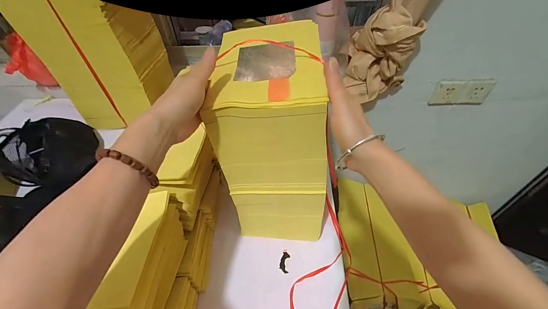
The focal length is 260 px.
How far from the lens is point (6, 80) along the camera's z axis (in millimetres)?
1037

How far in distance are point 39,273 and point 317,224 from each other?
424 millimetres

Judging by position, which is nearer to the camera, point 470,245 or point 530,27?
point 470,245

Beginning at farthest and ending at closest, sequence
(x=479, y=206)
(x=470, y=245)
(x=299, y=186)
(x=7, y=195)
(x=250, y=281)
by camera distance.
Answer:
(x=479, y=206) > (x=7, y=195) > (x=250, y=281) > (x=299, y=186) > (x=470, y=245)

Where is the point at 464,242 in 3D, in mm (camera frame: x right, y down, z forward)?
(163, 76, 227)

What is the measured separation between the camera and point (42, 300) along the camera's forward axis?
6.84 inches

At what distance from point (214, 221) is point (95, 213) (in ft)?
1.188

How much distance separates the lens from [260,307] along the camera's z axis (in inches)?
17.96

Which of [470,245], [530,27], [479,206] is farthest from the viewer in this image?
[479,206]

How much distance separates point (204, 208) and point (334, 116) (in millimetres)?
334

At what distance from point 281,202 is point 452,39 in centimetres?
138.1

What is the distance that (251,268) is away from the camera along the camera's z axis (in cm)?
49.7

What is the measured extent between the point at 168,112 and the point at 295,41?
252 mm

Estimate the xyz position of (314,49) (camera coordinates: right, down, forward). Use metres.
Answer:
(0.060, -0.156, 0.395)

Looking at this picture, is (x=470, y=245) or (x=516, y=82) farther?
(x=516, y=82)

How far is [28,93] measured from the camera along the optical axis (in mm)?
896

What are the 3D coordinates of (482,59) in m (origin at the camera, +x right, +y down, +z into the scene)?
(0.993, -0.453, 1.260)

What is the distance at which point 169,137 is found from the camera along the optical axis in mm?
279

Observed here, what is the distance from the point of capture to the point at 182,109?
281 millimetres

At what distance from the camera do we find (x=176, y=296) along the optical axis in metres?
0.391

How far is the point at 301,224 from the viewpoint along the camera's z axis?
1.724ft

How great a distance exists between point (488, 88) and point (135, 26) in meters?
1.017

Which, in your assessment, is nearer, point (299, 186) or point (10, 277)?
point (10, 277)
